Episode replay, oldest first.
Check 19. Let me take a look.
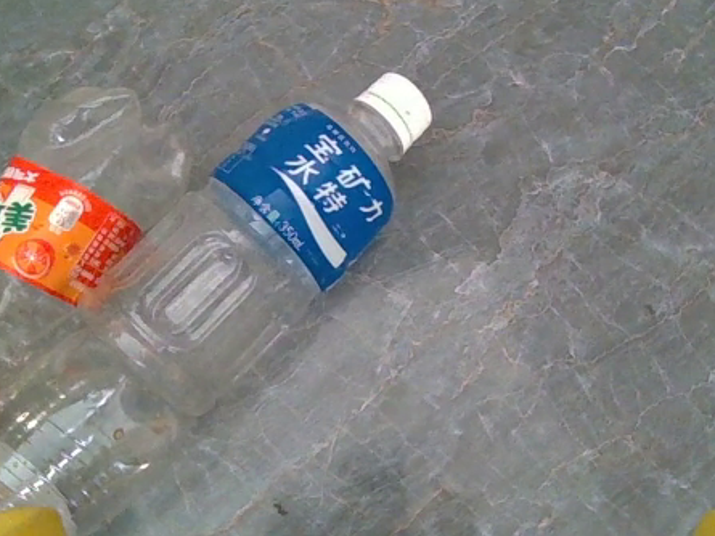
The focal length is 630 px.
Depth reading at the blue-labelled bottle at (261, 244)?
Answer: 23.4 cm
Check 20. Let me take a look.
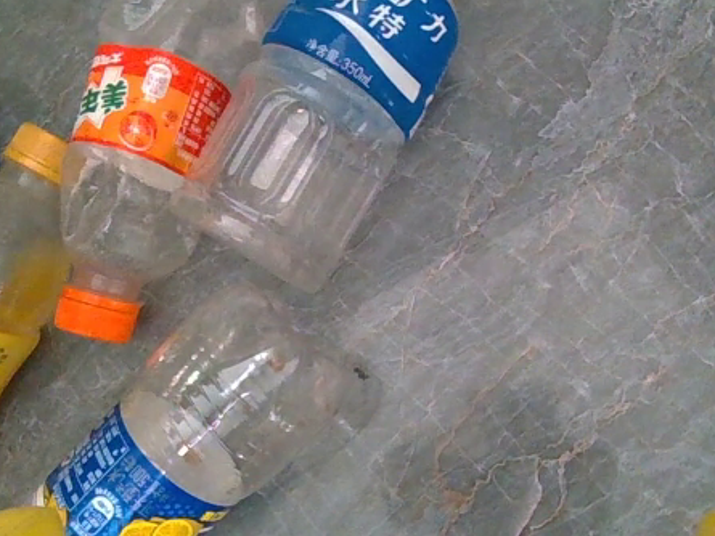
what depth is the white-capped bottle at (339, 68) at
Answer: 22.1 cm
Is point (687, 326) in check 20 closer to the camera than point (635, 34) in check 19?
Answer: yes
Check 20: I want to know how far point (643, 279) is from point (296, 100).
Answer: 14.5 cm
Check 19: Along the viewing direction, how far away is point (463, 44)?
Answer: 32.7 cm
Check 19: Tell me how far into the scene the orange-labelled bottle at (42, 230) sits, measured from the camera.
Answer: 23.7 cm
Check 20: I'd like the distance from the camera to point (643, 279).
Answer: 23.5 cm
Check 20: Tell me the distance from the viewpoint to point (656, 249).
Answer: 23.7 cm
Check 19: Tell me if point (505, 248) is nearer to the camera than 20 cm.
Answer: no
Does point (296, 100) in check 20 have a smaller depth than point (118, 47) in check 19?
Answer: yes
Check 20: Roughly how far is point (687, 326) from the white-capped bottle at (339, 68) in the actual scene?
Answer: 15.7 cm
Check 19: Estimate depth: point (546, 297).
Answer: 28.3 cm
